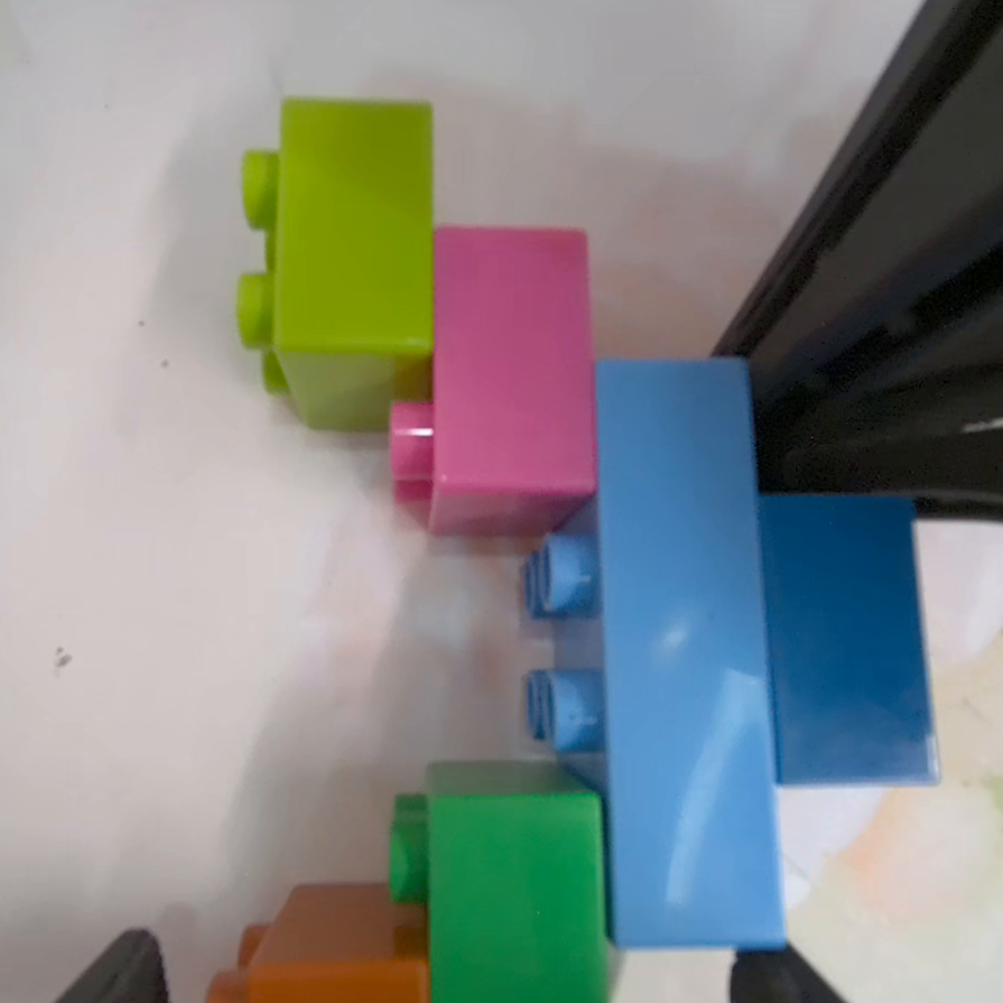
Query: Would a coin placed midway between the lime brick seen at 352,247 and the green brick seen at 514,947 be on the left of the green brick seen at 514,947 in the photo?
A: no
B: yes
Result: B
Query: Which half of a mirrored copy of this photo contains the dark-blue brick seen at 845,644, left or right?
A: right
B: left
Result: B
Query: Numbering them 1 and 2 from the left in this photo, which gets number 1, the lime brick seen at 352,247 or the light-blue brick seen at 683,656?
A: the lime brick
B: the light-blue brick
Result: A
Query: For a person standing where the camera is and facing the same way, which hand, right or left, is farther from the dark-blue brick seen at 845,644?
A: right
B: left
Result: B
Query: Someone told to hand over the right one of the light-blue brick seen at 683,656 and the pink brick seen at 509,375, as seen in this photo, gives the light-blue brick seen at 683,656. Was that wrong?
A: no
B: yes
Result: A
